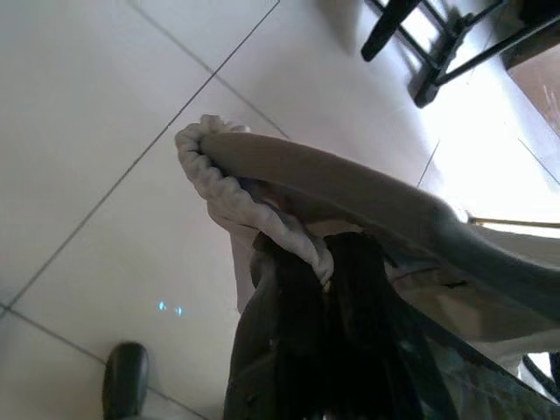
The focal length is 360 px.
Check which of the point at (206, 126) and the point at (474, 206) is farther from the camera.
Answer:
point at (474, 206)
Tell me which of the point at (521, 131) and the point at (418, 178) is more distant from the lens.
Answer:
point at (521, 131)
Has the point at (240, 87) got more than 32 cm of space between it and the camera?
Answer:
Yes
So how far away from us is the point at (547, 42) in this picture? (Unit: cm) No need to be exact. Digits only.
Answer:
102
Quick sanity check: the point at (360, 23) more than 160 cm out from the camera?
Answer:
No
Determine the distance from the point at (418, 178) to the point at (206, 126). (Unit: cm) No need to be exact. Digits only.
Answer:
91
